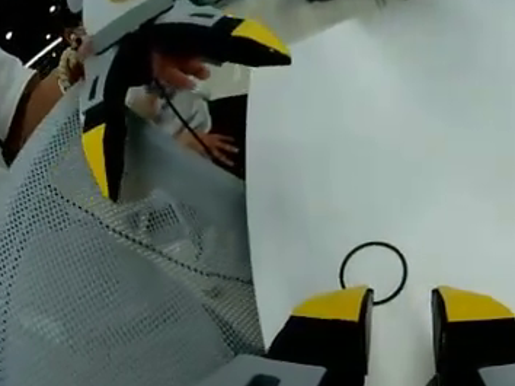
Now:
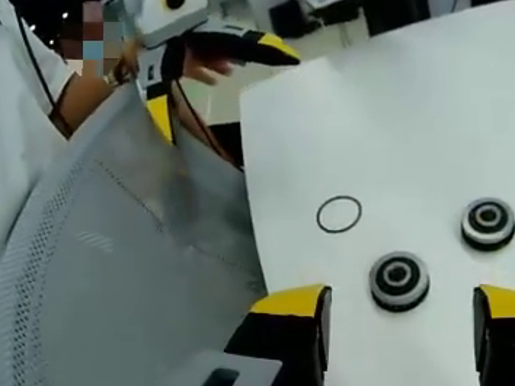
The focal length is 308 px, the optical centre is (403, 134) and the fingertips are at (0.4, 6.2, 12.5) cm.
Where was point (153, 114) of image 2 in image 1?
[86, 149]
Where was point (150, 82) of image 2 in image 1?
[90, 103]
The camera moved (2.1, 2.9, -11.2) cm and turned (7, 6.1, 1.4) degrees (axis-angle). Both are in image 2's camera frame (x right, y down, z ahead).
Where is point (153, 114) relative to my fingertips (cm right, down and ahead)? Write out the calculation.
Match in image 1: (86, 149)
Lens distortion: too large to triangulate
Depth by eye ≈ 18.3 cm
Right of the camera ≈ -19.6 cm
Down from the camera ≈ -1.6 cm
Offset = (right, down, depth) - fingertips = (-19.6, -1.6, 18.3) - (0.4, 6.2, 12.5) = (-20.0, -7.8, 5.8) cm
Between the fingers? no
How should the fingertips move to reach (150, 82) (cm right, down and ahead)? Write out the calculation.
Match in image 1: (90, 103)
Lens distortion: too large to triangulate
Depth by eye ≈ 20.0 cm
Right of the camera ≈ -22.1 cm
Down from the camera ≈ -4.6 cm
Offset = (right, down, depth) - fingertips = (-22.1, -4.6, 20.0) - (0.4, 6.2, 12.5) = (-22.5, -10.8, 7.5) cm
Between the fingers? no
